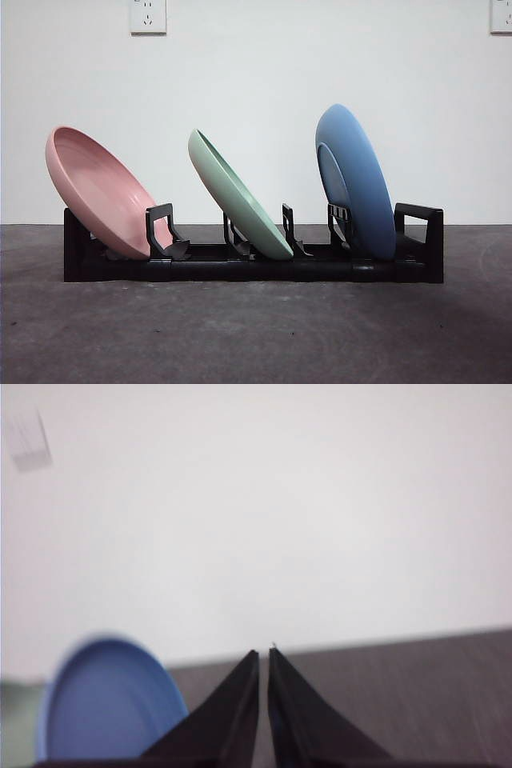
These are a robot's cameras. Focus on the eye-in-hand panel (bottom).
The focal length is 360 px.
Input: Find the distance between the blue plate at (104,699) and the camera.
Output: Around 34.5 cm.
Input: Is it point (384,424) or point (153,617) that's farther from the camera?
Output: Point (153,617).
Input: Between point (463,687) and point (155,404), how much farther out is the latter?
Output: Around 19.5 cm.
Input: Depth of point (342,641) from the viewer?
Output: Around 74.9 cm.
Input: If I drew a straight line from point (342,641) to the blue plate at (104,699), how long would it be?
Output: Around 51.4 cm.
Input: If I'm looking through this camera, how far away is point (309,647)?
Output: Around 76.3 cm.
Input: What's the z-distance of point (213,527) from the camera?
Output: Around 74.4 cm.
